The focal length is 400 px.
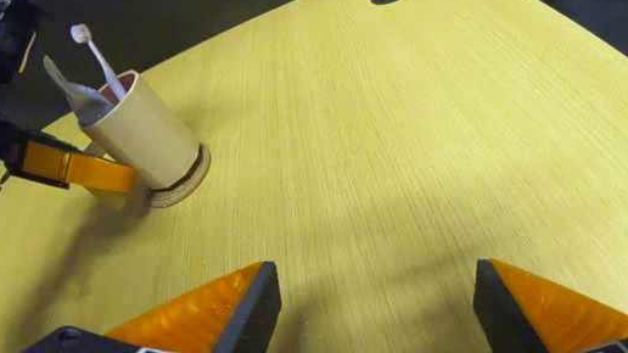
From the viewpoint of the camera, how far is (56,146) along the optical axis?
0.27 m

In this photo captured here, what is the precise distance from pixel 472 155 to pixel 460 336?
0.465 feet

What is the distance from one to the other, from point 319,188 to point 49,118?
27.77 inches

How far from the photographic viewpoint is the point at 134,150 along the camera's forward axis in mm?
325

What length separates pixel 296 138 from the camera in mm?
352

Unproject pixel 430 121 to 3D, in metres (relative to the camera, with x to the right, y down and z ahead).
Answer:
(0.092, -0.048, 0.296)

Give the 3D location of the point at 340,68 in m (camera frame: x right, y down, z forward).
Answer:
(0.027, -0.128, 0.399)

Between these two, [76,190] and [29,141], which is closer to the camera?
[29,141]

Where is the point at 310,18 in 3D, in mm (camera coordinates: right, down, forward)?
(-8, -249, 509)

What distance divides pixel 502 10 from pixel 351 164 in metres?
0.26

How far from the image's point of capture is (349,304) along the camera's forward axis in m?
0.23

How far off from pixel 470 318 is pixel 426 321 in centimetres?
2.4

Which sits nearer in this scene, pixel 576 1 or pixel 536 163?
pixel 536 163

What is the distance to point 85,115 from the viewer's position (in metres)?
0.30

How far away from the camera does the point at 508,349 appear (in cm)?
10.2

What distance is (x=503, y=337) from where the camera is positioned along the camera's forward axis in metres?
0.11

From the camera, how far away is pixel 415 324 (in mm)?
201

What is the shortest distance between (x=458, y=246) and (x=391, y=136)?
0.12 m

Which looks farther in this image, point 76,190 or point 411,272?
point 76,190

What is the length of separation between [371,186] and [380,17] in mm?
279

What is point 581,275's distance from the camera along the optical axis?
0.17m

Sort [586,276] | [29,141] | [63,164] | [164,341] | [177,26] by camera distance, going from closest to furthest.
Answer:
[164,341] → [586,276] → [29,141] → [63,164] → [177,26]

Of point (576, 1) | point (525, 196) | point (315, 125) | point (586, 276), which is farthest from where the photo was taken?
point (576, 1)
